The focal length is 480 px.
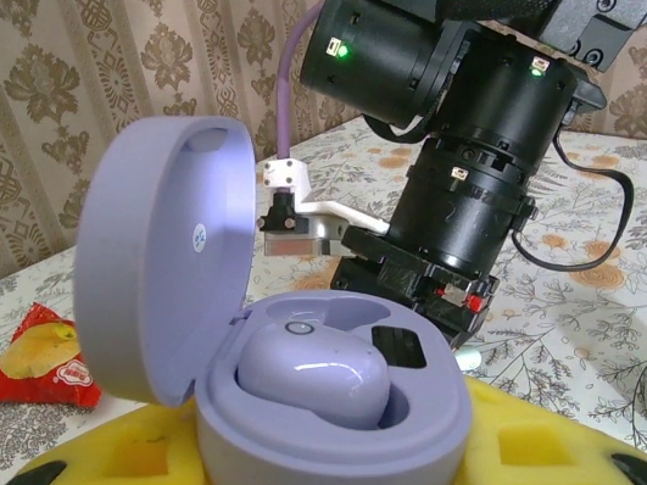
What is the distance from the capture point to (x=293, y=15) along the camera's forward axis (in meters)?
0.673

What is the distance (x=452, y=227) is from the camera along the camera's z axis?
21.6cm

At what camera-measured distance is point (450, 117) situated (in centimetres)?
22.3

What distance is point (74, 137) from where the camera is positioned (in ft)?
1.607

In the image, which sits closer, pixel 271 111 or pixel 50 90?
pixel 50 90

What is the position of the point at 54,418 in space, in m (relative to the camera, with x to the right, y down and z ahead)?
(-0.168, 0.110, 0.299)

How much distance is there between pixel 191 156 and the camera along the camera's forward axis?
0.256ft

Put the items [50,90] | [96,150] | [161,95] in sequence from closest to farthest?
[50,90] < [96,150] < [161,95]

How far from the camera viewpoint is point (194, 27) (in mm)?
561

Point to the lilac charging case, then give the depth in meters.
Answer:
[324,450], 0.052 meters

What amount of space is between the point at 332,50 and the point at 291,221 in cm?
8.9

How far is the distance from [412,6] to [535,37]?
5.3 cm

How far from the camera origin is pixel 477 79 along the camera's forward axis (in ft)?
0.707

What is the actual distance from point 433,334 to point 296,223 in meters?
0.177

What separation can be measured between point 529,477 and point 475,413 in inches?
0.52

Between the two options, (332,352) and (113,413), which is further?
(113,413)

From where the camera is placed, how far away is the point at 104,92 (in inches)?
19.71

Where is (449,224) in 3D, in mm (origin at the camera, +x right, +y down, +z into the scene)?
(57, -8, 217)
